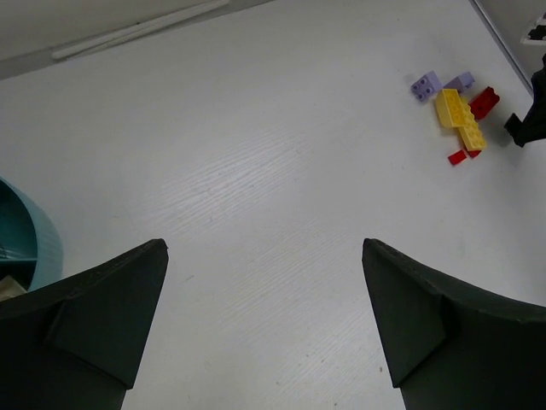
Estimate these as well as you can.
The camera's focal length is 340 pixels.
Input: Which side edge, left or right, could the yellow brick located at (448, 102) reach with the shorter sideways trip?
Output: right
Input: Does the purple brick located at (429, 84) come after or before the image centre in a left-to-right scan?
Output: after
